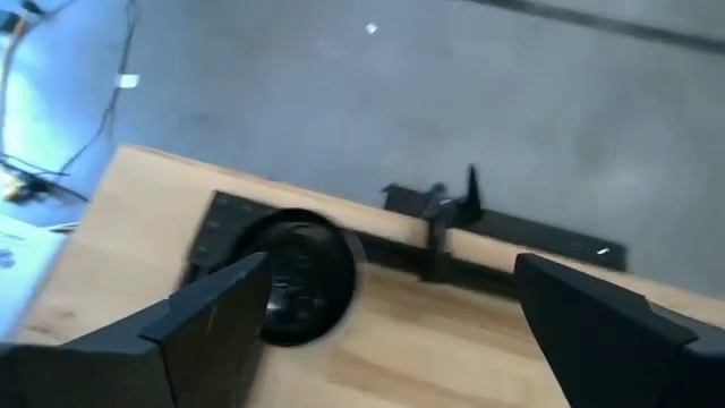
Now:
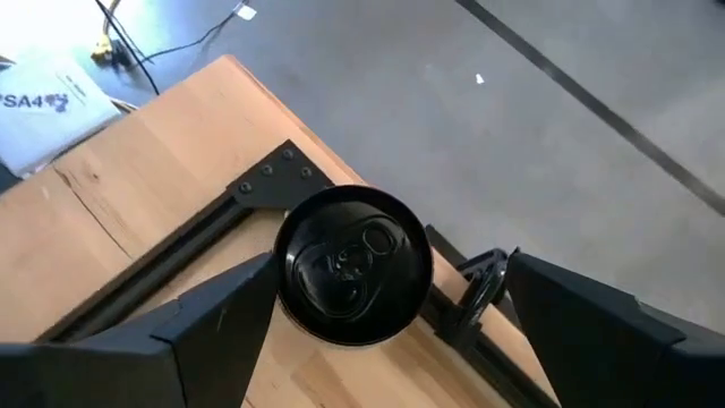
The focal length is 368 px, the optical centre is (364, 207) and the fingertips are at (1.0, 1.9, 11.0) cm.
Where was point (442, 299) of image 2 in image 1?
[411, 250]
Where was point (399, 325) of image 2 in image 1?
[347, 298]
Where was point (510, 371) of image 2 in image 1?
[495, 276]
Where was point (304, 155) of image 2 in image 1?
[235, 196]
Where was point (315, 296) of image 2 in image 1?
[281, 316]
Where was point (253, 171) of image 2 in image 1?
[202, 234]
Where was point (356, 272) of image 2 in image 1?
[297, 281]
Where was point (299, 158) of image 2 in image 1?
[233, 200]
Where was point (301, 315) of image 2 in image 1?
[283, 337]
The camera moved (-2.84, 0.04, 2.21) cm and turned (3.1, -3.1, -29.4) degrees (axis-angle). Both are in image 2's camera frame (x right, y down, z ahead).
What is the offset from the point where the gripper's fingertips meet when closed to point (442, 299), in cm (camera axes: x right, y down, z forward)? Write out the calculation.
In image 1: (411, 250)
Lens distortion: small
Corrected for the turn = (411, 250) rotated by (-3.1, 3.1, 29.4) degrees = (398, 293)
Shift in x = 398 − 442 = -44 px
Pixels from centre = 398 − 364 = 34 px
Depth = (focal length × move right − pixels from centre × move ahead) ÷ shift = (368 × (-2.84) − 34 × 2.21) ÷ (-44) = (-1045.12 − 75.14) ÷ (-44) = -1120.26 ÷ (-44) = 25.5 cm
Right of the camera = (x − centre x) × depth ÷ focal length = (442 − 364) × 25.5 ÷ 368 = 5.4 cm
Down from the camera = (y − centre y) × depth ÷ focal length = (299 − 207) × 25.5 ÷ 368 = 6.4 cm
From the fingertips = (right, down, depth) − fingertips = (5.4, 6.4, 25.5) − (1.0, 1.9, 11.0) = (4.4, 4.5, 14.5) cm
Between the fingers? no
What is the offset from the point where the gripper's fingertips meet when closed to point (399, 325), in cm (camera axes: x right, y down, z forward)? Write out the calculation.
In image 1: (347, 298)
Lens distortion: small
Corrected for the turn = (347, 298) rotated by (-3.1, 3.1, 29.4) degrees = (318, 303)
Shift in x = 318 − 399 = -81 px
Pixels from centre = 318 − 364 = -46 px
Depth = (focal length × move right − pixels from centre × move ahead) ÷ shift = (368 × (-2.84) − (-46) × 2.21) ÷ (-81) = (-1045.12 − (-101.66)) ÷ (-81) = -943.46 ÷ (-81) = 11.6 cm
Right of the camera = (x − centre x) × depth ÷ focal length = (399 − 364) × 11.6 ÷ 368 = 1.1 cm
Down from the camera = (y − centre y) × depth ÷ focal length = (325 − 207) × 11.6 ÷ 368 = 3.7 cm
From the fingertips = (right, down, depth) − fingertips = (1.1, 3.7, 11.6) − (1.0, 1.9, 11.0) = (0.1, 1.8, 0.6) cm
Between the fingers? no
